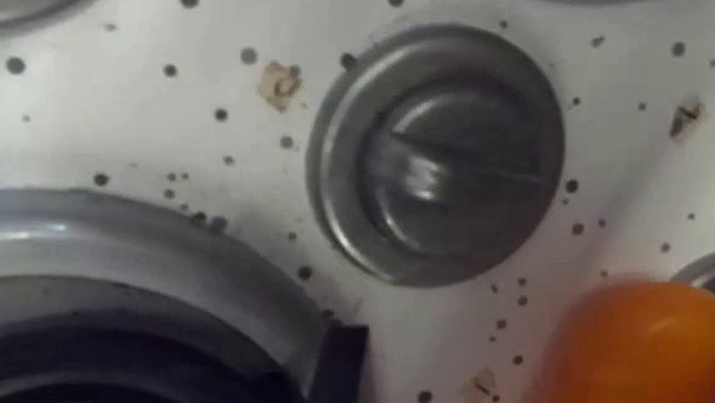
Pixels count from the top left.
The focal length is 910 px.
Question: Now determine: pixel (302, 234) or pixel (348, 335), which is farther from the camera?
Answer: pixel (302, 234)

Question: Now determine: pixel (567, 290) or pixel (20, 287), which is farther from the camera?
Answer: pixel (567, 290)

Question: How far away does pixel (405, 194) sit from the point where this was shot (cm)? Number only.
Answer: 17.2

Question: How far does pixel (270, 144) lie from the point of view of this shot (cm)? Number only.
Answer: 17.5

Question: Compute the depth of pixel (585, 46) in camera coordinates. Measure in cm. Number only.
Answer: 18.4

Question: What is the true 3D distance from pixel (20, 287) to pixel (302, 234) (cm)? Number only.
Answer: 5.1

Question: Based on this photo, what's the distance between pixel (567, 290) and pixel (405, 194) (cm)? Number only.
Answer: 5.5

